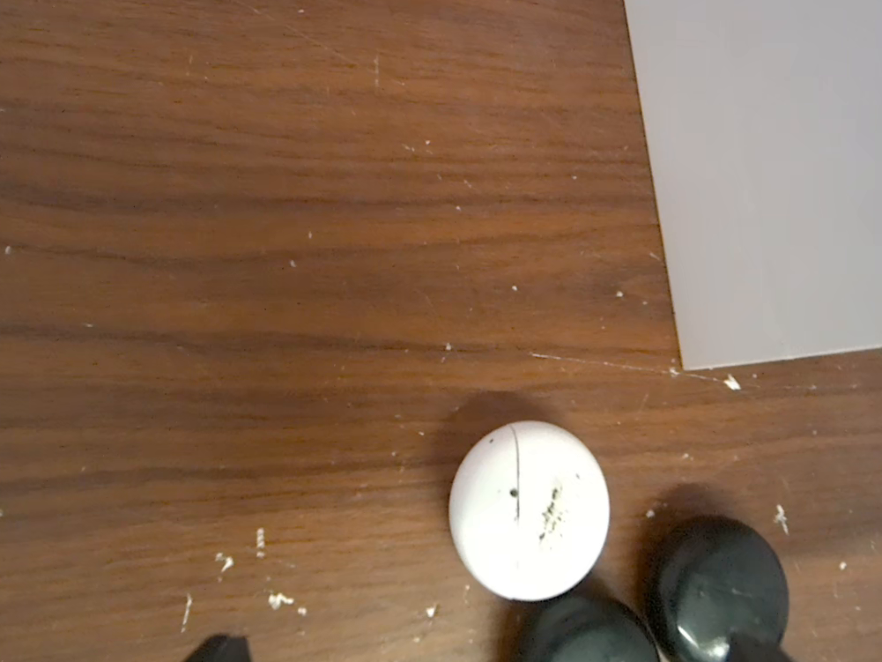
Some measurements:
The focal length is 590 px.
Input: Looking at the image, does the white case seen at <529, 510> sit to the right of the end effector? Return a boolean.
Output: true
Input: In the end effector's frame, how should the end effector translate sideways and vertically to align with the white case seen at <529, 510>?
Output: right 1.5 centimeters / down 4.0 centimeters
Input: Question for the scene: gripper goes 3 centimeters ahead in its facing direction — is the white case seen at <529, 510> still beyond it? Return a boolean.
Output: true
